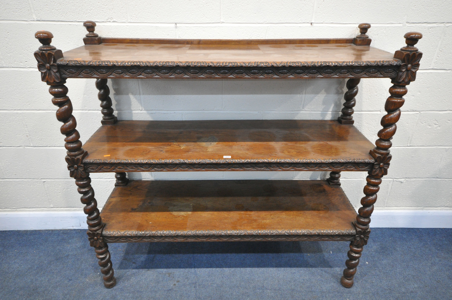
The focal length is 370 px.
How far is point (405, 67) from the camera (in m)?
1.38
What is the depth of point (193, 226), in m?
1.75
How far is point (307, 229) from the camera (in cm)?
172.4
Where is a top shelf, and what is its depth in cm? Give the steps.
Pixel: (222, 58)
Edge pixels: (37, 58), (420, 56)
Span in the image = sqrt((420 - 37)^2 + (58 - 56)^2) = 383 px
Actual span: about 144.6 cm
Distance from the camera = focal length * actual span / span in the image = 370 * 144.6 / 383 = 139.7 cm
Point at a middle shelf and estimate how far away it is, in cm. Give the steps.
Pixel: (225, 144)
Edge pixels: (83, 147), (372, 147)
Span in the image = 372 - 83 = 289 px
Actual span: about 129.3 cm
Distance from the camera = focal length * actual span / span in the image = 370 * 129.3 / 289 = 165.5 cm
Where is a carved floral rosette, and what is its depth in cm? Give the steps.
Pixel: (47, 66)
Edge pixels: (40, 51), (54, 82)
Span in the image = sqrt((54 - 40)^2 + (82 - 51)^2) = 34 px
Actual span: about 12.2 cm
Distance from the camera = focal length * actual span / span in the image = 370 * 12.2 / 34 = 132.8 cm
